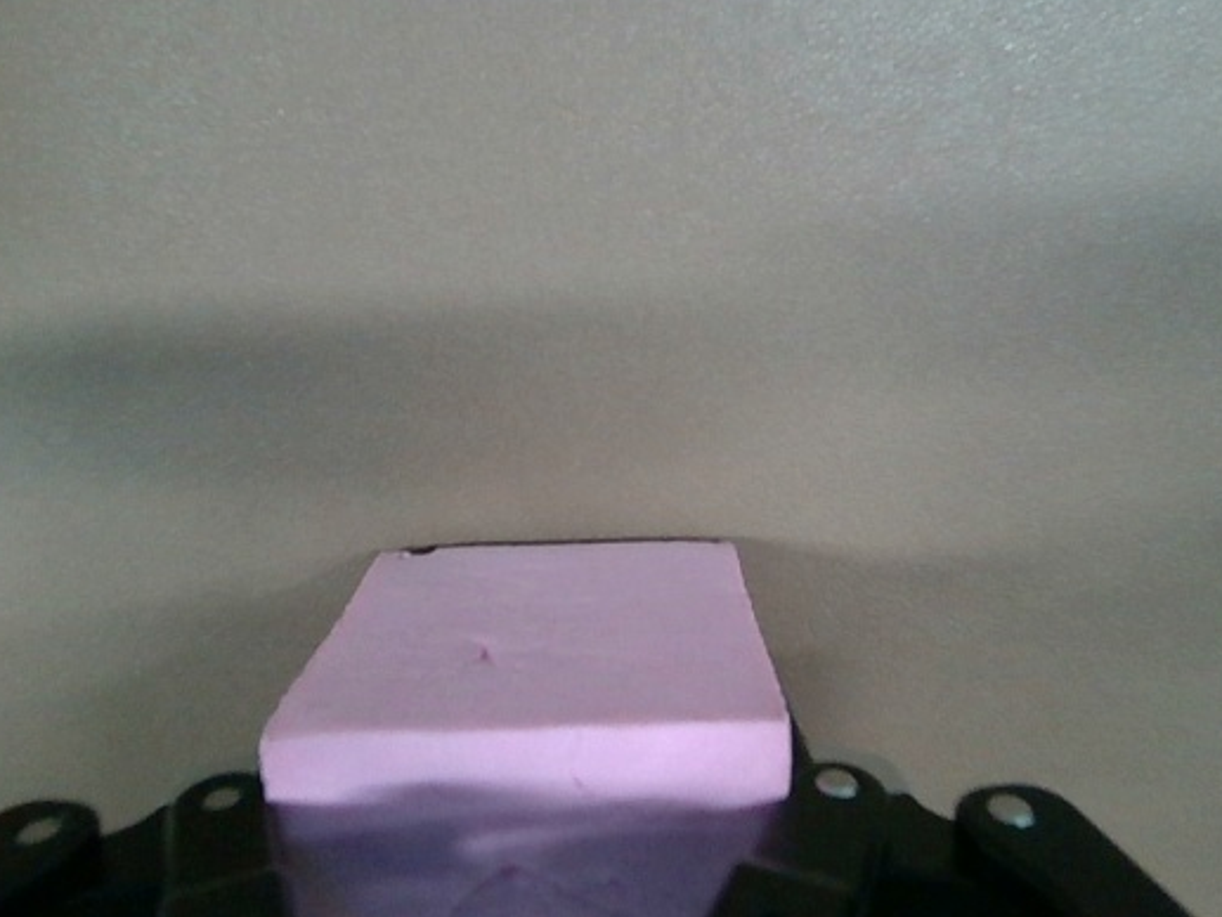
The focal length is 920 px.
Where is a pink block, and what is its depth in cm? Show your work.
Location: (596, 672)
Endpoints: (301, 674), (774, 674)
Apparent size = 774 − 301 = 473 px
Real size ≈ 6.1 cm
Distance = focal length × real size / apparent size = 920 × 6.1 / 473 = 11.9 cm
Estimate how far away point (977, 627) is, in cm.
16.6
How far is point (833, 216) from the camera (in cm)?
15.5
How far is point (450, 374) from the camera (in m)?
0.162
